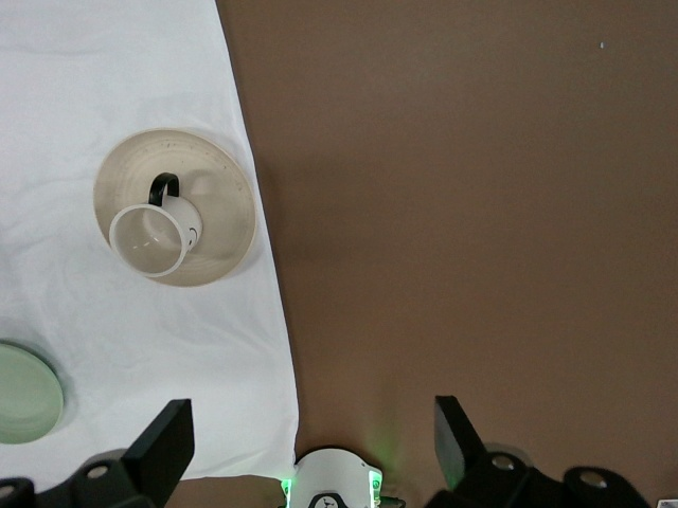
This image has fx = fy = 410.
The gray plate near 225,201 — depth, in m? ~0.555m
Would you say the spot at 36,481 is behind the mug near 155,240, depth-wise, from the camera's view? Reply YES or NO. YES
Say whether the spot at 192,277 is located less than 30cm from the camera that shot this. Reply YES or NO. NO
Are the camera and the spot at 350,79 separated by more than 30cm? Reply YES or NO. YES
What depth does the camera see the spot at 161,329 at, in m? ~0.616m
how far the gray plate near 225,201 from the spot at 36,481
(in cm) ~61.4cm
